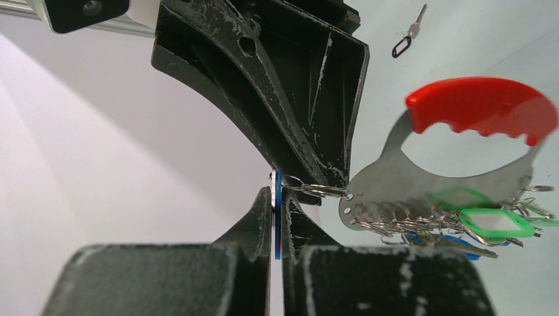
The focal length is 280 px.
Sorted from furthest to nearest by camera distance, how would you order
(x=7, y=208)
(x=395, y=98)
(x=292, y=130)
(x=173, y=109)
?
(x=173, y=109) → (x=7, y=208) → (x=395, y=98) → (x=292, y=130)

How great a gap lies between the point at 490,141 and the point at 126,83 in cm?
81.1

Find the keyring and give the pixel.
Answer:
(422,187)

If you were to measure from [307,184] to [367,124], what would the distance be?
0.496 metres

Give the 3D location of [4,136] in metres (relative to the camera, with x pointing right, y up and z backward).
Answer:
(-0.615, 0.048, -0.624)

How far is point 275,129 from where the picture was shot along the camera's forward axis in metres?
0.151

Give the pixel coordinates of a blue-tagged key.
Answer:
(277, 227)

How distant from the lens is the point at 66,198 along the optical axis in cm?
62.2

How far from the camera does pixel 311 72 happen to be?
14.7 cm

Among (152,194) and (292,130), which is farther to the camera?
(152,194)

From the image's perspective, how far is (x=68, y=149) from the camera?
65.7 cm

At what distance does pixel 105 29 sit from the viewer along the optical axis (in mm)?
794

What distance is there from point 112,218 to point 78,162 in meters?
0.156

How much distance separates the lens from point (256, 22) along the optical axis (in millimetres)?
127

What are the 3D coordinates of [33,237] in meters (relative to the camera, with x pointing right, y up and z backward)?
(-0.514, -0.164, -0.581)

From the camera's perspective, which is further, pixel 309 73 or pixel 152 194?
pixel 152 194

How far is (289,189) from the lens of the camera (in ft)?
0.458

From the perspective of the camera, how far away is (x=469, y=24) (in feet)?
1.283

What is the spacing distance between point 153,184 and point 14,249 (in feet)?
0.926
